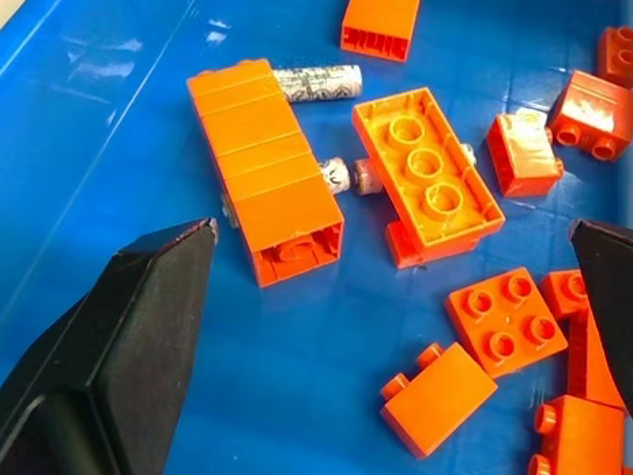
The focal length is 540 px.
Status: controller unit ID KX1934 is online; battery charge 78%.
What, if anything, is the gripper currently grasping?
Nothing, as far as is visible.
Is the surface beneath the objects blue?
Yes, it is blue.
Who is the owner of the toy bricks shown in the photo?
The photo does not indicate who owns the bricks.
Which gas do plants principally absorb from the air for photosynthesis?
Carbon dioxide
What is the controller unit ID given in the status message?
KX1934
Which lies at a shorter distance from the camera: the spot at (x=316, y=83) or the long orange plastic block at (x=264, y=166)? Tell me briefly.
That's the long orange plastic block.
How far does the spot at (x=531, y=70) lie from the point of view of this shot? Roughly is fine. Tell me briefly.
Approximately 22cm.
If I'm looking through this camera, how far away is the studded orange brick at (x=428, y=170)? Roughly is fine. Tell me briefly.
The camera is 17cm from the studded orange brick at (x=428, y=170).
